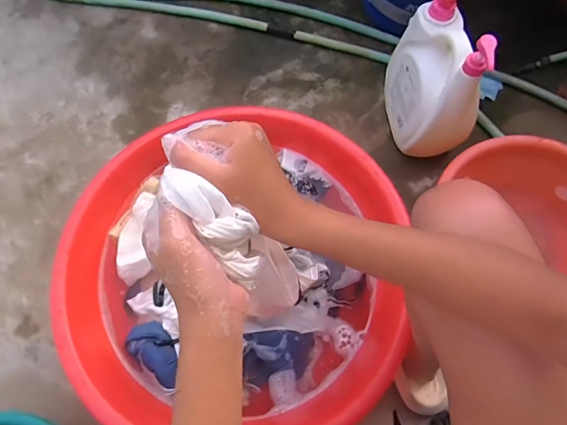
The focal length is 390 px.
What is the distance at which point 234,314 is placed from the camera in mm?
270

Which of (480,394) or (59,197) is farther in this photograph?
(59,197)

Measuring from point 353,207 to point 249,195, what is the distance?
49.9 centimetres

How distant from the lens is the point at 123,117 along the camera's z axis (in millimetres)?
946

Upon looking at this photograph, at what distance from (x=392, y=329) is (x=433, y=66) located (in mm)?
476

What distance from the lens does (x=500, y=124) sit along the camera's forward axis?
3.016 ft

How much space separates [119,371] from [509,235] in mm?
572

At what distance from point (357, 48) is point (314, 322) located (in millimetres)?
681

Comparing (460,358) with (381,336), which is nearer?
(460,358)

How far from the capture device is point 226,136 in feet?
0.89

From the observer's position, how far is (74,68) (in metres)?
1.01

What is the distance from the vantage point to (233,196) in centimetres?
26.7

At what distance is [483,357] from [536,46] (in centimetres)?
107.7

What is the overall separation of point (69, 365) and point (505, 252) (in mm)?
584

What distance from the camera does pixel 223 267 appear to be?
27.0cm

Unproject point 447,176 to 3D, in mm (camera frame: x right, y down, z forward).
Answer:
(316, -69, 752)

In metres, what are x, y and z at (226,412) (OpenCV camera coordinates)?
(-0.038, 0.135, 0.261)

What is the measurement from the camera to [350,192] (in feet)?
2.35

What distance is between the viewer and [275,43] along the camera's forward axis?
1.01 metres

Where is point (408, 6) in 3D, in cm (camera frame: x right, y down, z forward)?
(28.9, -47.7, 91.4)

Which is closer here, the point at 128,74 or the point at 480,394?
the point at 480,394

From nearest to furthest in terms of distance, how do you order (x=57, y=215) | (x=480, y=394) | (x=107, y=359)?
1. (x=480, y=394)
2. (x=107, y=359)
3. (x=57, y=215)

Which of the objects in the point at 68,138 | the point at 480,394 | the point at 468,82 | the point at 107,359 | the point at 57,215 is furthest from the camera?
the point at 68,138
